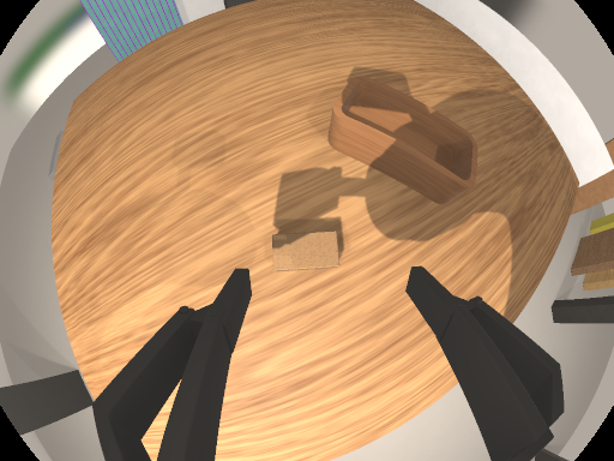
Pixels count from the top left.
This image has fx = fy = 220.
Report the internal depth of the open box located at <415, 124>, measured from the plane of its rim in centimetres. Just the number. 4.2
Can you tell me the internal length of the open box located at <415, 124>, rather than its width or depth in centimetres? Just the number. 14.8
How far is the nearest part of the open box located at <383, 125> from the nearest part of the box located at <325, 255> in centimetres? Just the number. 8.9
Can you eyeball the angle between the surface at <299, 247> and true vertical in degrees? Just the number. 90
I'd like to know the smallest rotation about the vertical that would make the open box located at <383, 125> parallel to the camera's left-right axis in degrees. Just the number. 27
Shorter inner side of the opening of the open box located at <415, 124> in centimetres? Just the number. 6.8
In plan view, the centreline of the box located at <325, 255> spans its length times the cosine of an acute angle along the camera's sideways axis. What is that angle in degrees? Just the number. 4
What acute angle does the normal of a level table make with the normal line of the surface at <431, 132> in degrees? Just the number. 89
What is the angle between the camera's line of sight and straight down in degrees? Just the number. 13
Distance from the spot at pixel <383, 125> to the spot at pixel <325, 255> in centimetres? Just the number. 17.3
